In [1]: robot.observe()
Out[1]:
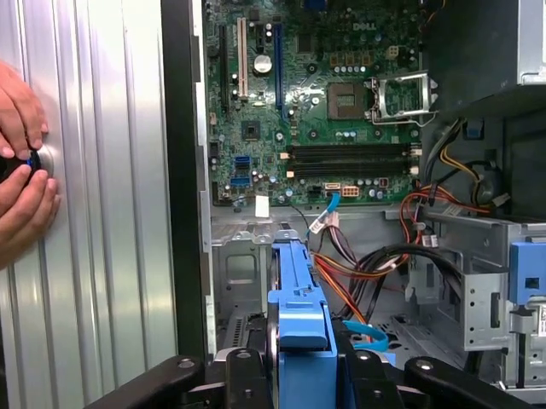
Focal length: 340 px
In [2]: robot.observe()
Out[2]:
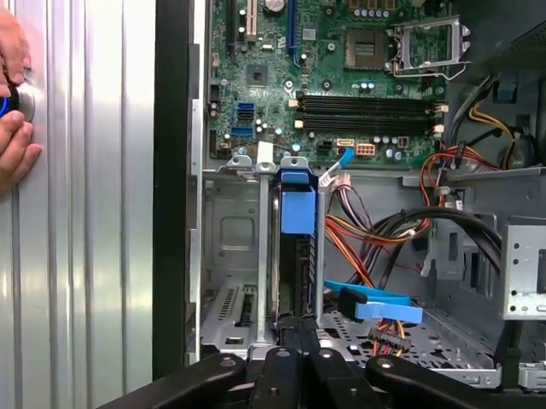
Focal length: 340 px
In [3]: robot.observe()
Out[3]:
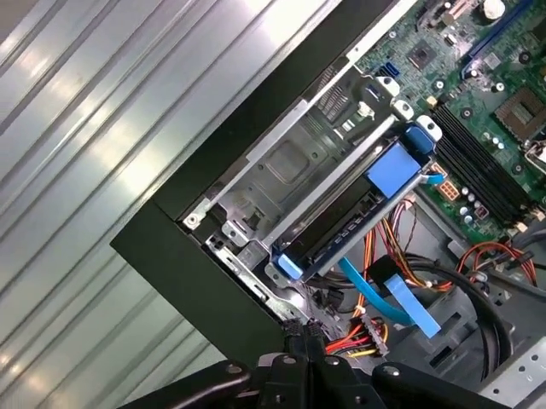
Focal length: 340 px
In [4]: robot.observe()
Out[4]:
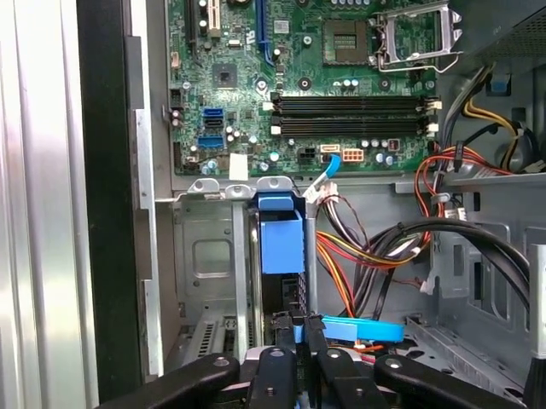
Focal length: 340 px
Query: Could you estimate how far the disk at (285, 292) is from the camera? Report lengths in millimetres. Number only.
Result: 172
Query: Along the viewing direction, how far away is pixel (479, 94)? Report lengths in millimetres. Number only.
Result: 326
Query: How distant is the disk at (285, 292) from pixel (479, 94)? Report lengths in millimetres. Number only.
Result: 293
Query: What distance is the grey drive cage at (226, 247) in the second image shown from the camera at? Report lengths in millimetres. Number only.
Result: 363
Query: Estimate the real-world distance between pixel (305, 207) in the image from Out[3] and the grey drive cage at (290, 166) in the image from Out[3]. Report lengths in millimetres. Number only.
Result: 153
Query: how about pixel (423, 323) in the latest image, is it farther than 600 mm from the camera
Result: Nope.
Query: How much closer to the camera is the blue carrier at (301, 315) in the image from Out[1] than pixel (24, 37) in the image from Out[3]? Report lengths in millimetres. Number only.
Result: 220
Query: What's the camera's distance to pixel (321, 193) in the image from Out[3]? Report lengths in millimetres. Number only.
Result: 202
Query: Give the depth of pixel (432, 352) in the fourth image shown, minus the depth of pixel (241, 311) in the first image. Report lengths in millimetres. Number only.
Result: -143
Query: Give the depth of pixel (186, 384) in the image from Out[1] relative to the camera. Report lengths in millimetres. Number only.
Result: 99
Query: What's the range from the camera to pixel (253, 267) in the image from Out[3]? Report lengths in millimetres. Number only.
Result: 203
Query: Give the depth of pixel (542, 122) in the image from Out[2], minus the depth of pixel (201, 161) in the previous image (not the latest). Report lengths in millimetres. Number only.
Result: 174
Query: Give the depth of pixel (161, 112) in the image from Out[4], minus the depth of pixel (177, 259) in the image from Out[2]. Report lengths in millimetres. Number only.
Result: 71
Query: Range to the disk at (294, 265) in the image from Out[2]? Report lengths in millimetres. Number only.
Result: 216
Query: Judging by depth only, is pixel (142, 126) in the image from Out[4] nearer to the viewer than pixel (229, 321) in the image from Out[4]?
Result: Yep.
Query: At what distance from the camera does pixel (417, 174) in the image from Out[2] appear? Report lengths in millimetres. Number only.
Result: 357
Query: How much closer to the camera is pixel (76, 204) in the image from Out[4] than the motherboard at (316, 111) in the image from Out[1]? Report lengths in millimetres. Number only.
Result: 76
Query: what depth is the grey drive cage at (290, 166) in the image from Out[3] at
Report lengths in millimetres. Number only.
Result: 347
